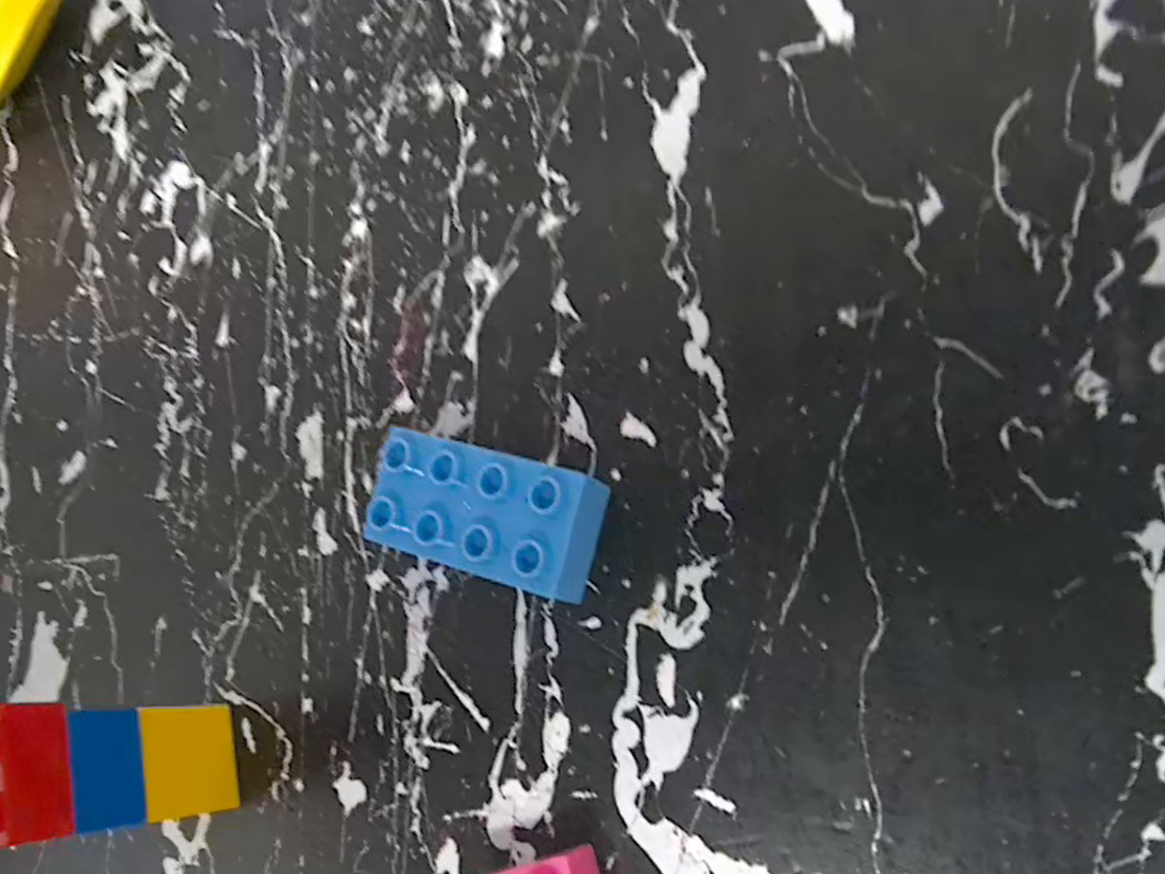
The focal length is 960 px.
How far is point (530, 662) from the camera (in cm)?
27.2
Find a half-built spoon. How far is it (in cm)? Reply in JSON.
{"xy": [50, 781], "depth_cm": 23.9}
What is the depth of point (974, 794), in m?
0.22
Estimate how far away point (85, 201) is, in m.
0.37
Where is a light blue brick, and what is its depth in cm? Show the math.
Pixel: (482, 513)
Opposite edges: (375, 485), (597, 545)
Span in pixels = sqrt((597 - 375)**2 + (545 - 485)**2) = 230 px
Real span ~ 6.7 cm
Depth = focal length * real span / span in pixels = 960 * 6.7 / 230 = 28.0 cm
